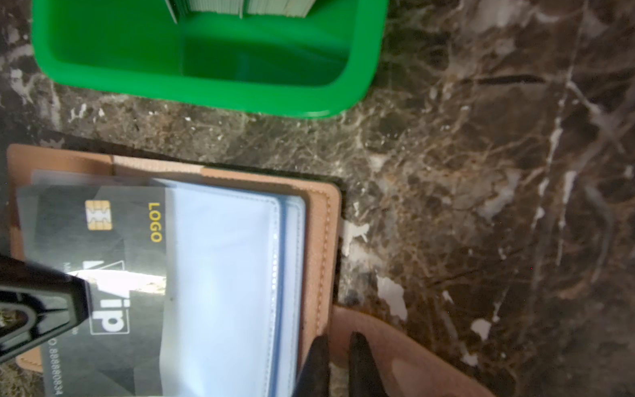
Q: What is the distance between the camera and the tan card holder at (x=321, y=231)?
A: 9 cm
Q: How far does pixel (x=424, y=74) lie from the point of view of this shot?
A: 8 cm
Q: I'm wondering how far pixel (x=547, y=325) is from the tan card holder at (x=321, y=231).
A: 7 cm
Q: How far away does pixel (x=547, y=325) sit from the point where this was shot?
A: 8 cm
